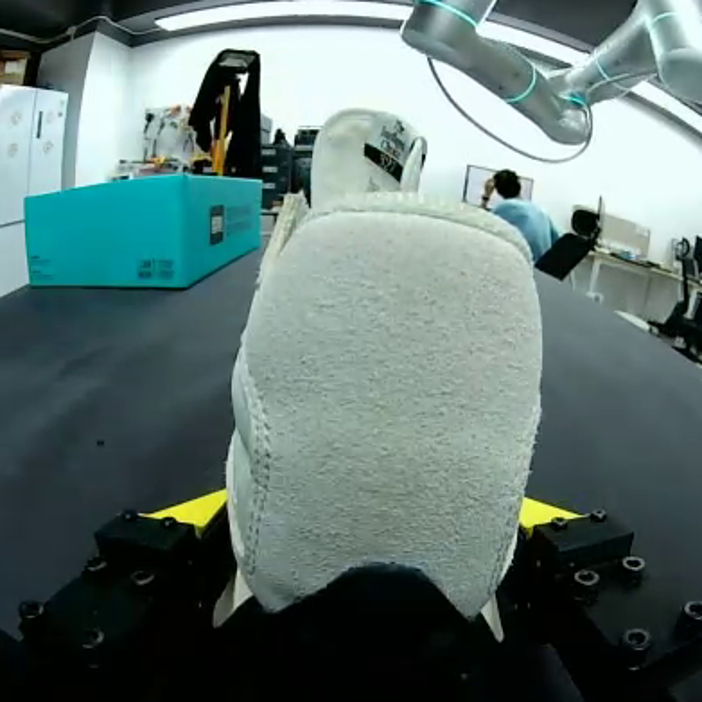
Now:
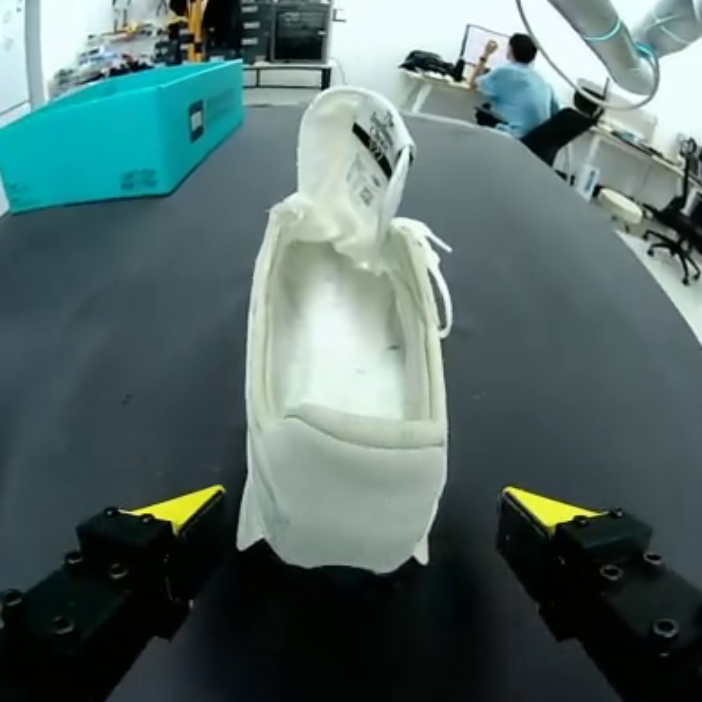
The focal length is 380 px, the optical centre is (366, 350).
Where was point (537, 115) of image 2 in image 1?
[539, 247]
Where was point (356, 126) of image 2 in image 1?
[367, 146]
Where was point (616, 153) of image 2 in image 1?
[617, 274]
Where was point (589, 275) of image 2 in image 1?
[614, 355]
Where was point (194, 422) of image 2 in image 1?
[172, 474]
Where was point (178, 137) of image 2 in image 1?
[198, 234]
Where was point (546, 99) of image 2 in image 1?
[546, 229]
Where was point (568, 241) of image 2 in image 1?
[586, 331]
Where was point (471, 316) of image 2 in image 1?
hidden
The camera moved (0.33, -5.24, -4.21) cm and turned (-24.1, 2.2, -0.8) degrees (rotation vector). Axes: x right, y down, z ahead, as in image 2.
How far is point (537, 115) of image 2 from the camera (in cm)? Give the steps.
In image 1: (539, 247)
Lens distortion: too large to triangulate
Estimated depth ≈ 176.3 cm
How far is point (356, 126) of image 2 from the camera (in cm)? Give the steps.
In image 1: (367, 146)
Lens distortion: too large to triangulate
Estimated depth ≈ 15.1 cm
